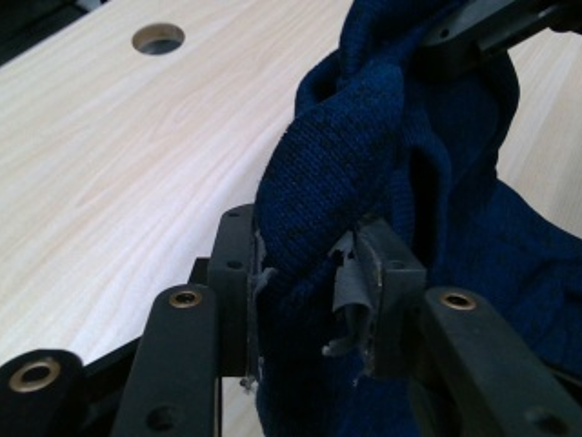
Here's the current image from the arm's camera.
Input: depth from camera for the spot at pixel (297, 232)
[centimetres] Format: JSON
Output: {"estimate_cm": 8.7}
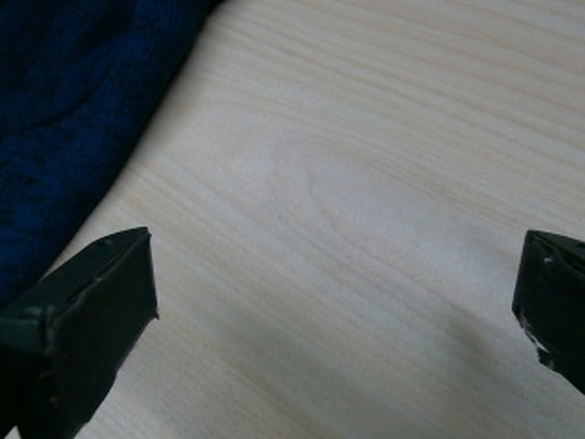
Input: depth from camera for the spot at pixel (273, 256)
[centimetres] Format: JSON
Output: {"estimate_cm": 13.2}
